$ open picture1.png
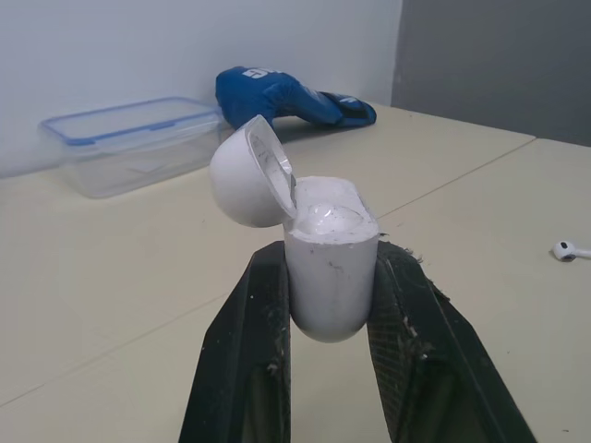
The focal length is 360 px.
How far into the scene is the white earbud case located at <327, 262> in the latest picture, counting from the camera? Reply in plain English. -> The white earbud case located at <327, 262> in the latest picture lies at roughly 7.2 centimeters from the camera.
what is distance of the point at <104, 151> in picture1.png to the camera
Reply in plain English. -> Looking through the camera, the point at <104, 151> in picture1.png is about 40.0 centimeters away.
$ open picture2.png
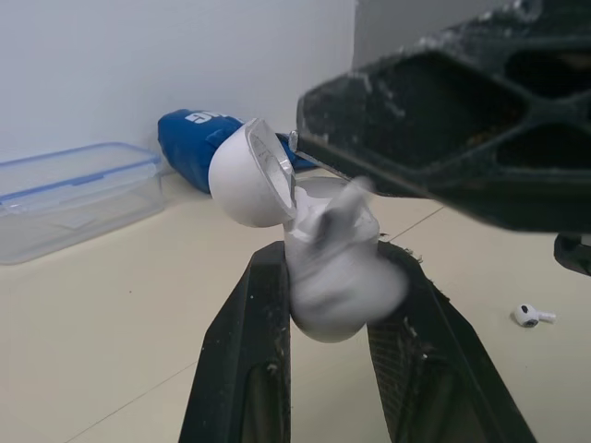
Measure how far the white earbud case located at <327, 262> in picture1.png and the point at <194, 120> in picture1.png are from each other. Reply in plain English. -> As the crow flies, the white earbud case located at <327, 262> in picture1.png to the point at <194, 120> in picture1.png is 44.3 centimeters.
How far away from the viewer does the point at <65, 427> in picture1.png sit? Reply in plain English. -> The point at <65, 427> in picture1.png has a depth from the camera of 18.7 centimeters.
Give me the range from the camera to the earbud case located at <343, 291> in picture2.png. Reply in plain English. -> Relative to the camera, the earbud case located at <343, 291> in picture2.png sits at a depth of 6.6 centimeters.
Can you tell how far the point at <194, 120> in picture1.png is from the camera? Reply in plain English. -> The image puts the point at <194, 120> in picture1.png at a depth of 47.0 centimeters.
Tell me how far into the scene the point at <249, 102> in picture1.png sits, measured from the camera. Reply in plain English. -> The scene depth at the point at <249, 102> in picture1.png is 51.9 centimeters.
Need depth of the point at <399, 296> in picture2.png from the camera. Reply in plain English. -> The distance between the lens and the point at <399, 296> in picture2.png is 6.5 centimeters.
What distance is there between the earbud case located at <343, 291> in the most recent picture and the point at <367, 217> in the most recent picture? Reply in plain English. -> As the crow flies, the earbud case located at <343, 291> in the most recent picture to the point at <367, 217> in the most recent picture is 1.5 centimeters.
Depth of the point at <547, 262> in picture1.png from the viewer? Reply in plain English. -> The image puts the point at <547, 262> in picture1.png at a depth of 29.5 centimeters.
